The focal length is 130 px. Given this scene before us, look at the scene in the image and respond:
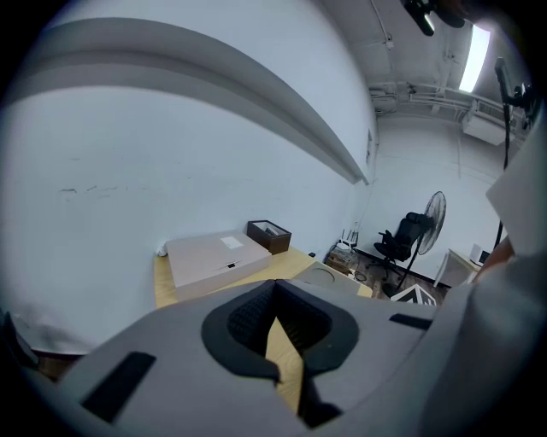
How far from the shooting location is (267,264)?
467mm

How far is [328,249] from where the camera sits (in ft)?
5.83

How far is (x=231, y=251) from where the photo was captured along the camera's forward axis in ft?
1.41

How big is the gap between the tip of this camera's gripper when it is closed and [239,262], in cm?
30.9

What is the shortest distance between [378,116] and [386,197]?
1709 millimetres

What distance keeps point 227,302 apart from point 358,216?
273.5 centimetres

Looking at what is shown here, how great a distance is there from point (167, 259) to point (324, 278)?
0.55 m

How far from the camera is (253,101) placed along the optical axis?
476 millimetres

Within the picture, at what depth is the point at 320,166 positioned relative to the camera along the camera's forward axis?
3.338ft

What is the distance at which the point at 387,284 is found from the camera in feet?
4.60

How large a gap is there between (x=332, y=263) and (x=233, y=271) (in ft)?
5.54

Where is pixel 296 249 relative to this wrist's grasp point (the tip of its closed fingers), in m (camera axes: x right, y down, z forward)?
(0.108, 0.109, 0.550)

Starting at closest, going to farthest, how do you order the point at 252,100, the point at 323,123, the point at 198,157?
the point at 198,157 → the point at 252,100 → the point at 323,123

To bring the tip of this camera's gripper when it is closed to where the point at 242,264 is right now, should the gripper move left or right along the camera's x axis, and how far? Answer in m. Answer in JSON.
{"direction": "left", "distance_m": 0.105}

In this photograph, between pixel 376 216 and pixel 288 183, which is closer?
pixel 288 183

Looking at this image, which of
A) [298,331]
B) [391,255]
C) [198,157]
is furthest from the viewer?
[391,255]

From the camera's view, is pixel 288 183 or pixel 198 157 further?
pixel 288 183

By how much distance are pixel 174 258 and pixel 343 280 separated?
538 millimetres

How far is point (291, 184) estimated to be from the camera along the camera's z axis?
815 mm

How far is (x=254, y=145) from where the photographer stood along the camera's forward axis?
560 mm

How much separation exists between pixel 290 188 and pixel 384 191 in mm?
2274

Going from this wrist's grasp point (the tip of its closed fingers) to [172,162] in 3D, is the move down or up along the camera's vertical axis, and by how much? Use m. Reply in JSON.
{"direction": "up", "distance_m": 0.248}

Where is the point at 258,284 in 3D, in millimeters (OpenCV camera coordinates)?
(-12, 53, 97)

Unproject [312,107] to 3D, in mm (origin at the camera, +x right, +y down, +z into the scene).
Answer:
(196, -566, 526)

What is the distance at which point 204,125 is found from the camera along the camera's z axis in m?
0.39

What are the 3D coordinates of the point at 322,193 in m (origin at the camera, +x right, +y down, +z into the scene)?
(0.455, -0.238, 1.156)

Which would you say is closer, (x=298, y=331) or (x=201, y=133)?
(x=298, y=331)
